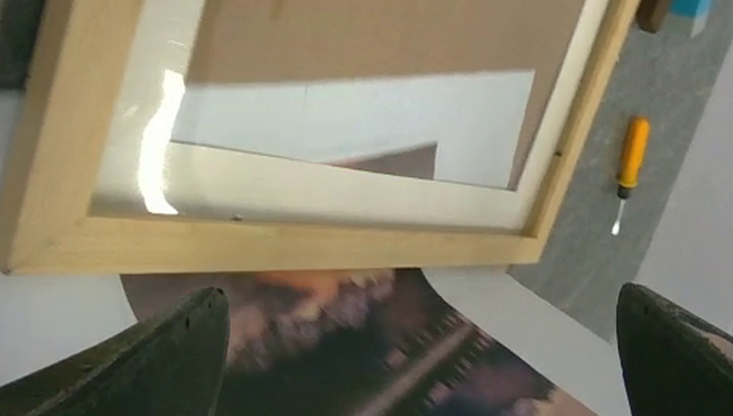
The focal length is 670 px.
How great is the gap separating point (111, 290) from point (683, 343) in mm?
220

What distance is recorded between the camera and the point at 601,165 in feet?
2.066

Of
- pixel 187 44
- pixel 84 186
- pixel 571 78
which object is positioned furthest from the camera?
pixel 571 78

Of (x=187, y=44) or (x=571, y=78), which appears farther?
(x=571, y=78)

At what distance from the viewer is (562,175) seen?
1.708ft

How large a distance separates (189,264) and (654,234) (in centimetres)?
75.1

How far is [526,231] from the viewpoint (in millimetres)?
529

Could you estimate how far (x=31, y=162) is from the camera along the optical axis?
217mm

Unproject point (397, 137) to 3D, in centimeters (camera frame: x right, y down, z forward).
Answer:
(1.8, -3.8, 37.0)

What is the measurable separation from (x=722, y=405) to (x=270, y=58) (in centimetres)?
23.3

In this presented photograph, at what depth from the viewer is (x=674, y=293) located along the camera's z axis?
883 millimetres

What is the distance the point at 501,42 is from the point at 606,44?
0.134 metres

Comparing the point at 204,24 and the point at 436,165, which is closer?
the point at 204,24

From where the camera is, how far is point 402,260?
39.5cm

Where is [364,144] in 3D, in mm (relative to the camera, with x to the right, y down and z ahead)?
(0, -33, 353)

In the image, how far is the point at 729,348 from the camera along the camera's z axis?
0.098m

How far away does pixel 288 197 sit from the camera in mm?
326

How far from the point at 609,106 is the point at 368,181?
0.322 metres

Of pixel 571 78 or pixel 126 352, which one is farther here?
pixel 571 78

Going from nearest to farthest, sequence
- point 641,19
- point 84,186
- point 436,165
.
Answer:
point 84,186, point 436,165, point 641,19

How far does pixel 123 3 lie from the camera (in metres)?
0.219

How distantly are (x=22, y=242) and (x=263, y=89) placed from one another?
11.2 cm

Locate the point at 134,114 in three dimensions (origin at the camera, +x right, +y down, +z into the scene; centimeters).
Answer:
(-8.3, -3.4, 25.1)
